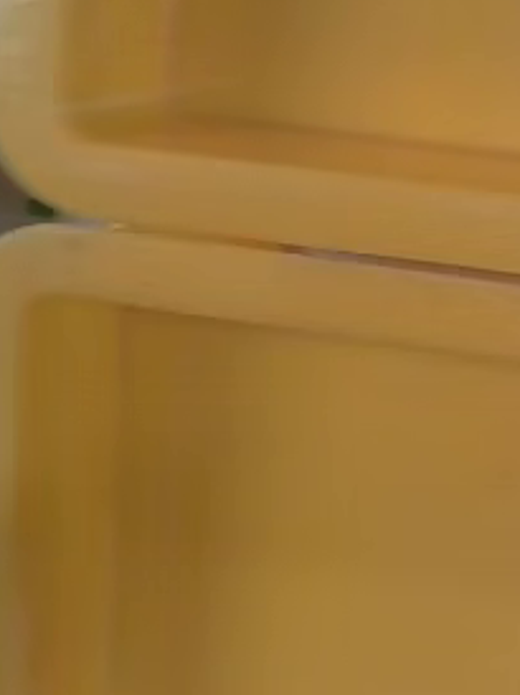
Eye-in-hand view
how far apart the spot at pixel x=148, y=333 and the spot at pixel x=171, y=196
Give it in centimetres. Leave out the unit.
8
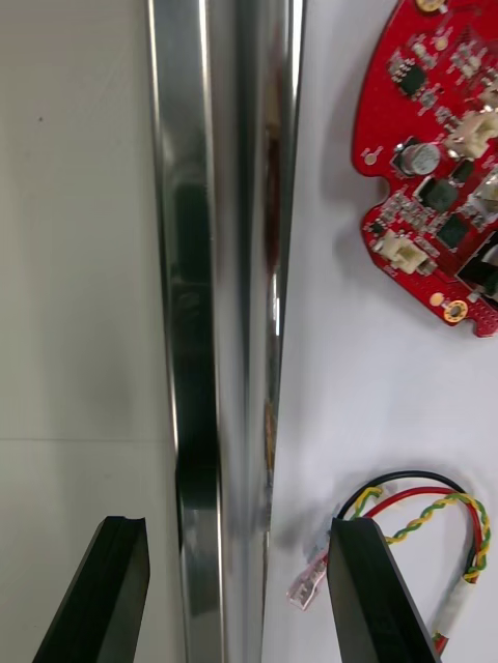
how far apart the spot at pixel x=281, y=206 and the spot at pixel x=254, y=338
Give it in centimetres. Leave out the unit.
3
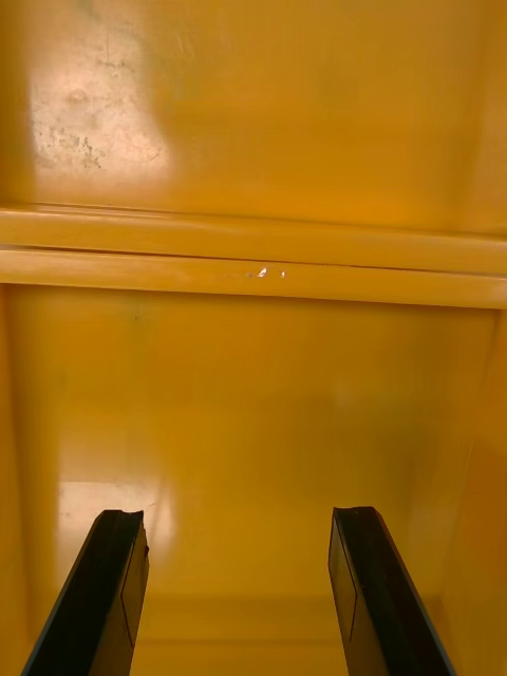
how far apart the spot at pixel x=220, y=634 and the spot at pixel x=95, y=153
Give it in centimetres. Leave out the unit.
34
